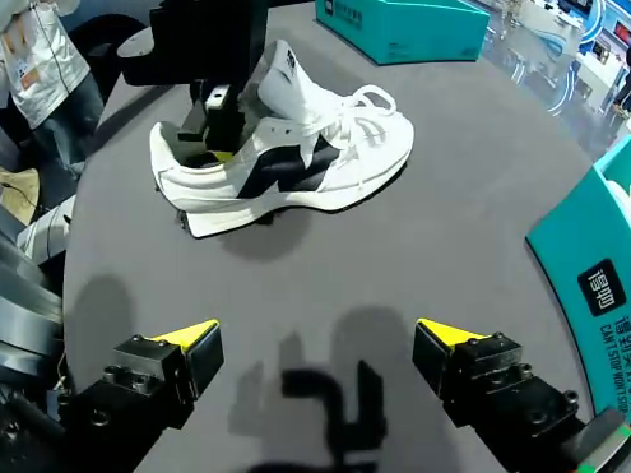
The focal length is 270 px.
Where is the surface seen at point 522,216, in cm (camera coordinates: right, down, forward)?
(26.9, -2.4, 27.7)

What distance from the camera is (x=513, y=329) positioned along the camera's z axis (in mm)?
216

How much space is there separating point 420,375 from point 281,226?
206 mm

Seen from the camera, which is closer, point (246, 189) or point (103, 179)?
point (246, 189)

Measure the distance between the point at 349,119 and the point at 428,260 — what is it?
164mm

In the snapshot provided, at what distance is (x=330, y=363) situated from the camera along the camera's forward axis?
221 millimetres

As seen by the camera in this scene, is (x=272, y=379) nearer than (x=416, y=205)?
Yes

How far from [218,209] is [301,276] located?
0.347 feet

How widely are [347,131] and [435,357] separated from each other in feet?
0.71

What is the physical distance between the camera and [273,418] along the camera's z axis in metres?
0.20

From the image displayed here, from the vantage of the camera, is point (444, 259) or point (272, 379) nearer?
point (272, 379)

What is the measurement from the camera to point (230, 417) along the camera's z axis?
198 millimetres

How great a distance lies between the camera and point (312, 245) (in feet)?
0.91

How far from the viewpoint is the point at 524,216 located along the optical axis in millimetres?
276

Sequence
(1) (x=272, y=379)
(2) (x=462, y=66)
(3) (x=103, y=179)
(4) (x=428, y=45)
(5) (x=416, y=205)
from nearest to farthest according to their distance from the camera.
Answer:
(1) (x=272, y=379) → (5) (x=416, y=205) → (3) (x=103, y=179) → (4) (x=428, y=45) → (2) (x=462, y=66)

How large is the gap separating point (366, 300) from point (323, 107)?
0.18 meters

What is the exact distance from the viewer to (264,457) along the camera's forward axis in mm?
179

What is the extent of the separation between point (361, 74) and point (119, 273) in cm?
50.1

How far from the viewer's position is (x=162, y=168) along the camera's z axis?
8.17 inches

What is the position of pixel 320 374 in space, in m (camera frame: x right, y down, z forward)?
(0.004, 0.122, 0.217)

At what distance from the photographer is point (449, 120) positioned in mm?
362

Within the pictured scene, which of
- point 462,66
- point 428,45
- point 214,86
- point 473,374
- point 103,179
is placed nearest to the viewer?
point 473,374

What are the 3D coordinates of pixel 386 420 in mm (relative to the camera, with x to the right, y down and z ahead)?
(62, 163, 192)
